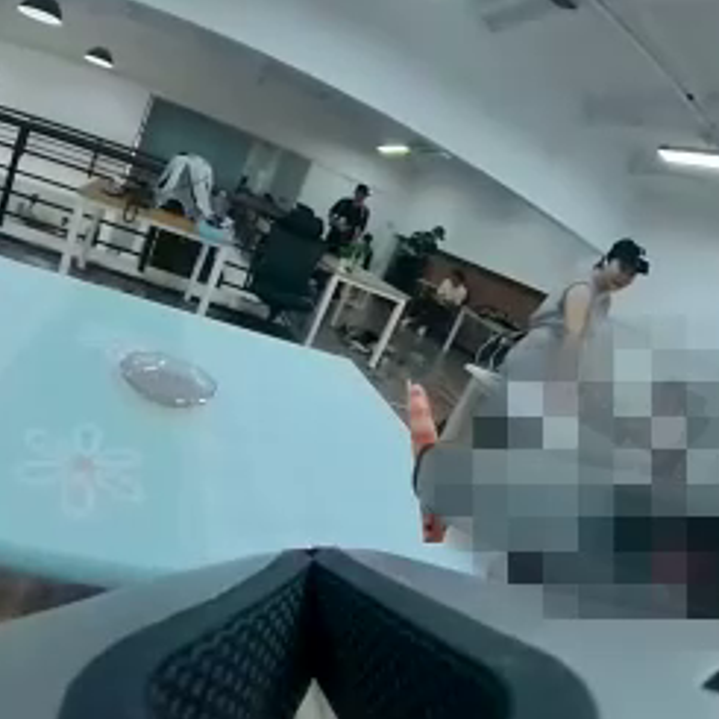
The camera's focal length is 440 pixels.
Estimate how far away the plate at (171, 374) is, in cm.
71.1
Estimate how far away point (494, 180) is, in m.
3.871
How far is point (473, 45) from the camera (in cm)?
332.8
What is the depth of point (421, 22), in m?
3.148
